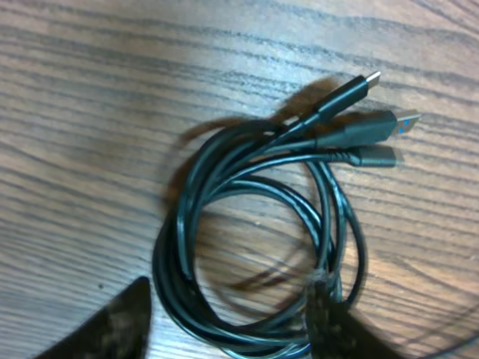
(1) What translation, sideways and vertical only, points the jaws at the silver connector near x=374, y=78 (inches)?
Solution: right: 2.7, then up: 1.9
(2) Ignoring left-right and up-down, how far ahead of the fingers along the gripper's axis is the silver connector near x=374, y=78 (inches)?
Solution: 3.6
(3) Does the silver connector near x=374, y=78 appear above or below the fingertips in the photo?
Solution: above
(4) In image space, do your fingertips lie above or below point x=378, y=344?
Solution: above
